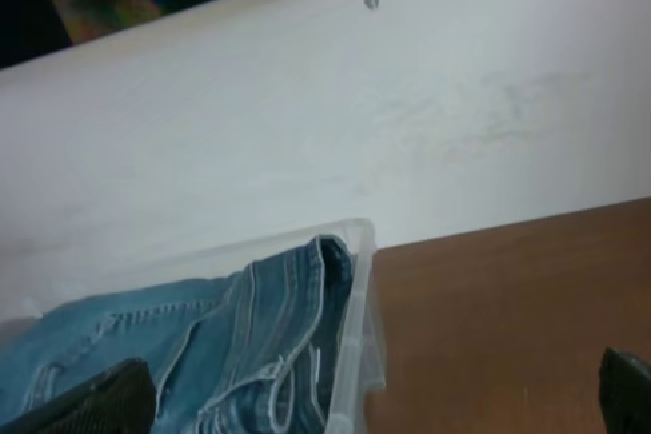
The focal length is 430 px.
Is the blue cloth at (x=234, y=335) positioned less than 15 centimeters from the arm's fingertips?
(1) Yes
(2) No
Answer:
2
How far forward along the gripper's axis does the container at (x=243, y=251) sit relative to the gripper's fingertips?
(1) 31.6 centimeters
(2) 46.5 centimeters
Answer:
1
Tell me the sideways distance I'd have to cover to line up with the container at (x=243, y=251).
(1) left by 12.0 centimeters
(2) right by 12.0 centimeters
Answer:
1
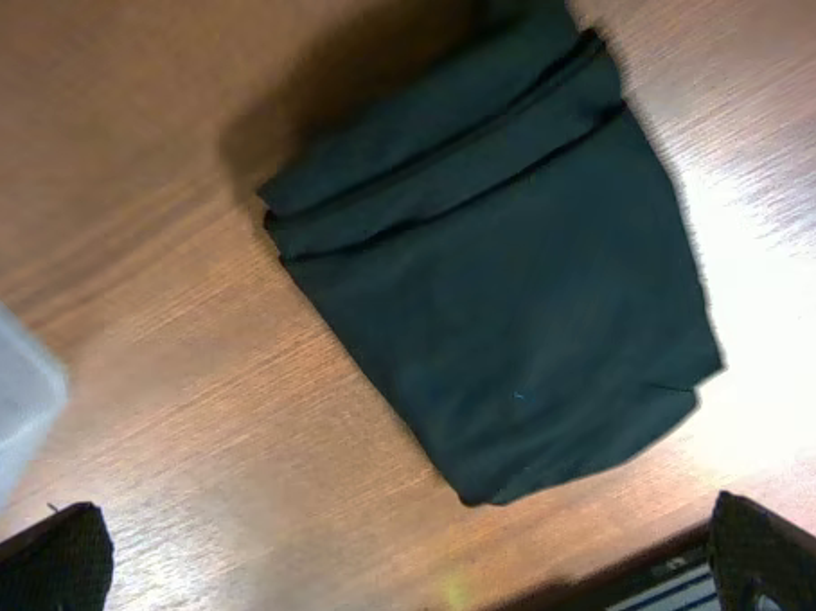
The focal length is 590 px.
Is the dark garment at (x=473, y=223) positioned less than 30 centimeters from the arm's fingertips?
(1) Yes
(2) No
Answer:
1
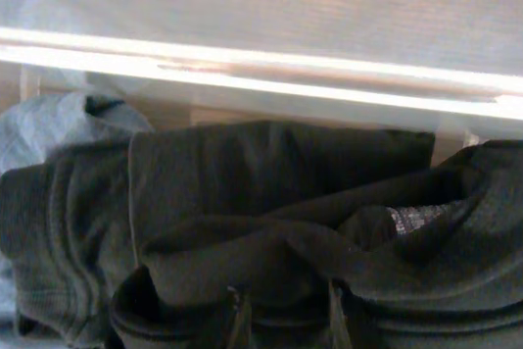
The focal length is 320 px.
Is the dark garment at (x=234, y=170) positioned less than 3 centimeters from the arm's fingertips?
(1) Yes
(2) No
Answer:
2
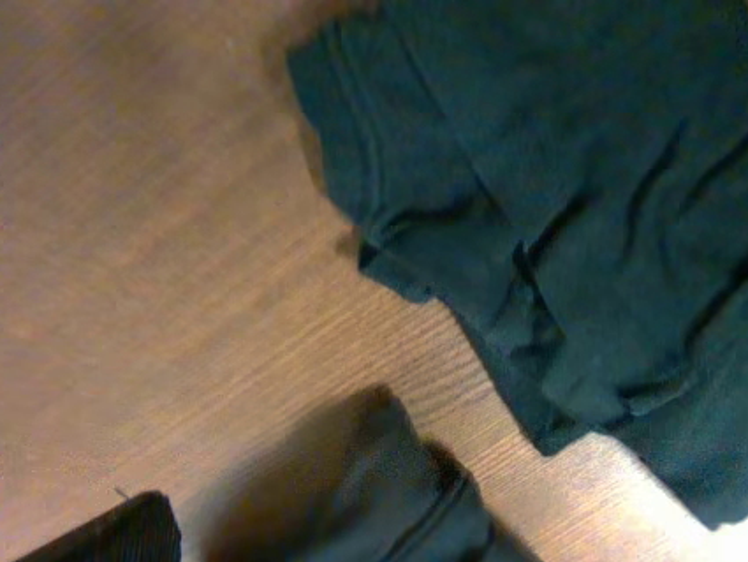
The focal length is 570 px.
Is the dark garment at (x=581, y=175) positioned less than 6.7 centimeters from the arm's fingertips?
(1) Yes
(2) No
Answer:
2
